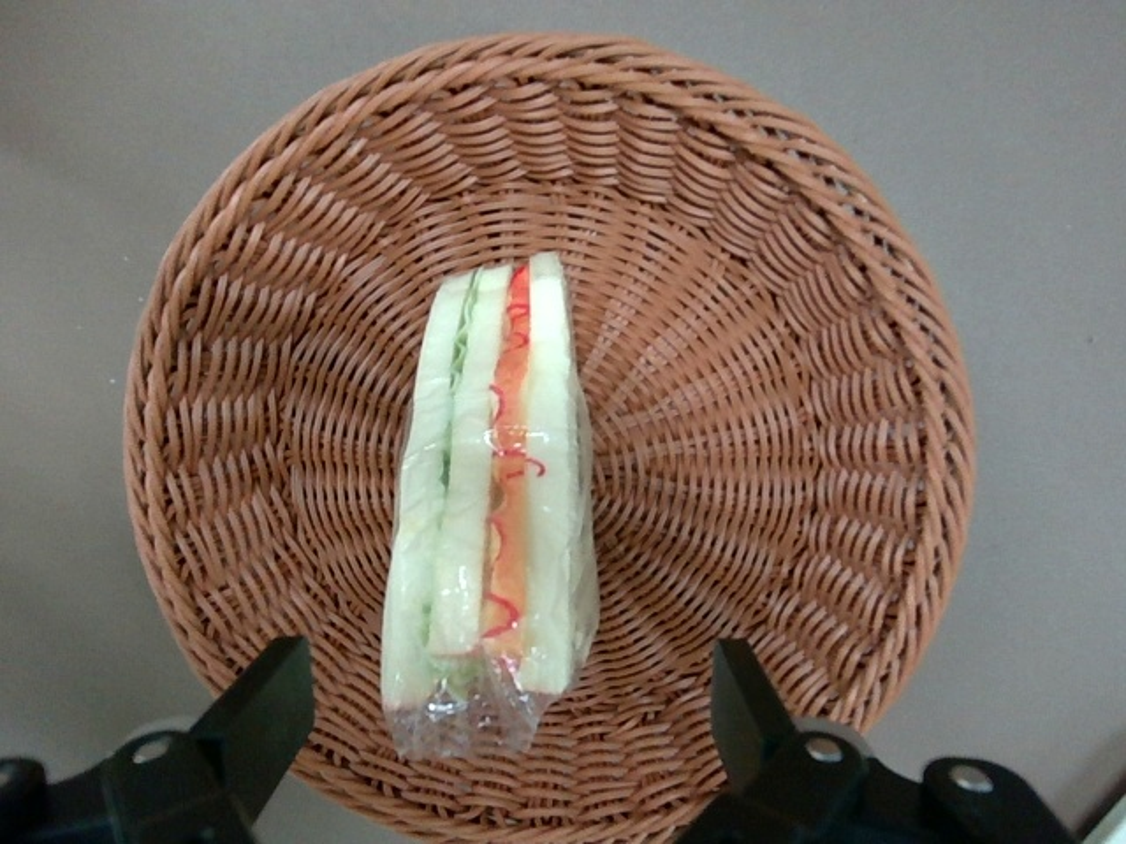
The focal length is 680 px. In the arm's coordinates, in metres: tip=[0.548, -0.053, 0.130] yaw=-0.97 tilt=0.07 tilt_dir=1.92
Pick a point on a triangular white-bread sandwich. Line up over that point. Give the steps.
Triangular white-bread sandwich: at (493, 512)
Where the gripper would land: (519, 639)
Gap right in the image ≈ -0.009 m
Gap up in the image ≈ 0.027 m
Image right, in the arm's axes = (cos(yaw), sin(yaw)) = (cos(-0.97), sin(-0.97)) = (0.565, -0.825)
Image up, in the arm's axes = (-sin(yaw), cos(yaw)) = (0.825, 0.565)
Move = gap right * image right + gap up * image up = -0.009 * (0.565, -0.825) + 0.027 * (0.825, 0.565) = (0.017, 0.023) m
Target = tip + move = (0.548, -0.053) + (0.017, 0.023) = (0.565, -0.030) m
Distance to move = sqrt(0.017^2 + 0.023^2) = 0.029 m
Lined up before the move (within 0.02 m)? 0.029 >= 0.02, so no
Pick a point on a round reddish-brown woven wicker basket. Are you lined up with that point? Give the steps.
Round reddish-brown woven wicker basket: at (776, 352)
Where the gripper would land: (519, 639)
Gap right in the image ≈ 0.086 m
Gap up in the image ≈ 0.066 m
Image right, in the arm's axes = (cos(yaw), sin(yaw)) = (cos(-0.97), sin(-0.97)) = (0.565, -0.825)
Image up, in the arm's axes = (-sin(yaw), cos(yaw)) = (0.825, 0.565)
Move = gap right * image right + gap up * image up = 0.086 * (0.565, -0.825) + 0.066 * (0.825, 0.565) = (0.103, -0.034) m
Target = tip + move = (0.548, -0.053) + (0.103, -0.034) = (0.651, -0.087) m
Distance to move = sqrt(0.103^2 + (-0.034)^2) = 0.108 m
Lined up (within 0.02 m)? 0.108 >= 0.02, so no
